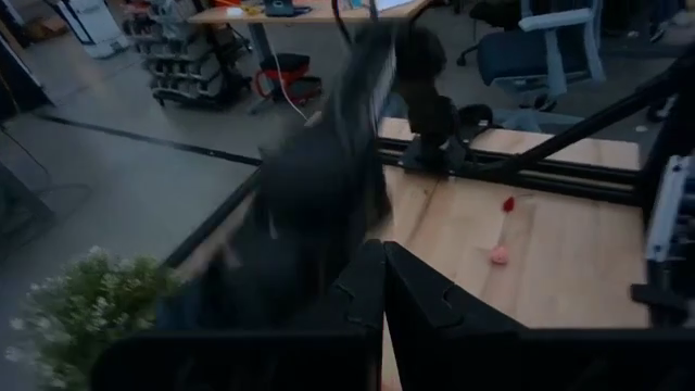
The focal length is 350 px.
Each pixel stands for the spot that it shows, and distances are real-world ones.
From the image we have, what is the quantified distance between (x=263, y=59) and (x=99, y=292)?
2914 millimetres

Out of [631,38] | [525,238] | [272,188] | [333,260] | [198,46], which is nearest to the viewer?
[333,260]

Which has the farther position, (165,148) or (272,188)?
(165,148)

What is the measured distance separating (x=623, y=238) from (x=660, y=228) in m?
0.05

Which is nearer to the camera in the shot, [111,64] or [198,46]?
[198,46]

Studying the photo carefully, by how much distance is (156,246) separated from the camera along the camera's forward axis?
201.9 centimetres

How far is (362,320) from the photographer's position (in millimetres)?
60

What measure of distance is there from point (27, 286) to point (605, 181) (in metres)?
2.67

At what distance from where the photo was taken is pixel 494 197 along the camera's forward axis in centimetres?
65.5

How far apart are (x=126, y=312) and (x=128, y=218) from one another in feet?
7.22

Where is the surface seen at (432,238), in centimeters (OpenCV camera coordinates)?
(14.4, 6.9, 60.9)

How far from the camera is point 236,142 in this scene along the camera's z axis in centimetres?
273.0

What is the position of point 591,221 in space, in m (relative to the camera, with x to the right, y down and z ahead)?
(0.401, 0.037, 0.578)

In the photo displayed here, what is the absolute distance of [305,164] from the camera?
21.8cm

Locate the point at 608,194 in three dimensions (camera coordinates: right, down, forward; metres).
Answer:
(0.445, -0.006, 0.598)

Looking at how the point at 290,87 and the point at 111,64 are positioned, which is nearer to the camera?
the point at 290,87

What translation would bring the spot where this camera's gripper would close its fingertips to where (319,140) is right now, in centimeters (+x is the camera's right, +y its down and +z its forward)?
(-3.0, -5.8, 12.6)

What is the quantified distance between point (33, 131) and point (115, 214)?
2265 mm

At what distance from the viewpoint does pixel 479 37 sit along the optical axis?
3.34 m

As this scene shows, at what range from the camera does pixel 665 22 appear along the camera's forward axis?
2.42 meters

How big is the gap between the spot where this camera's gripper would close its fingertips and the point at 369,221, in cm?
10.5

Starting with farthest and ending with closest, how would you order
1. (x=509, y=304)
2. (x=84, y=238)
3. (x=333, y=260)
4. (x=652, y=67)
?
(x=652, y=67) → (x=84, y=238) → (x=509, y=304) → (x=333, y=260)

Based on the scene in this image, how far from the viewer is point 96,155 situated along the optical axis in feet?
9.74

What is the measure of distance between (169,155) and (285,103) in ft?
3.39

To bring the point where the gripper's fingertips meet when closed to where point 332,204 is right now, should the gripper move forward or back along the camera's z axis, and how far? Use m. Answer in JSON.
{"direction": "forward", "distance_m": 0.094}

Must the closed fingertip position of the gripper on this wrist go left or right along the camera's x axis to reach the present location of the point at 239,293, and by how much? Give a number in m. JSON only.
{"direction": "left", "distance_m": 0.059}

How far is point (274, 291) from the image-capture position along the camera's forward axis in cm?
16.7
